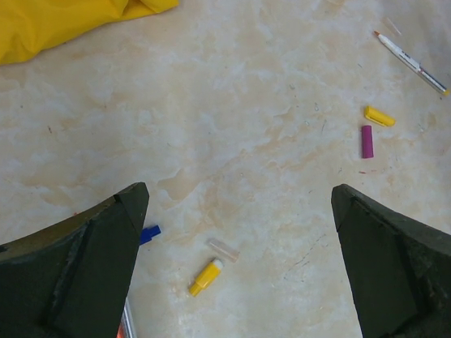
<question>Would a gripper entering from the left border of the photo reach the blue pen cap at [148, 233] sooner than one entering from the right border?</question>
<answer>yes</answer>
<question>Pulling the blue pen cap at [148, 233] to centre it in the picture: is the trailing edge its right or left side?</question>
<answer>left</answer>
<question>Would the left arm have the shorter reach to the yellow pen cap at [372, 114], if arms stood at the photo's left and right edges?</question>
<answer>no</answer>
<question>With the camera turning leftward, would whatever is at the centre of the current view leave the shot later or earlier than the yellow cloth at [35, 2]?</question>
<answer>earlier</answer>
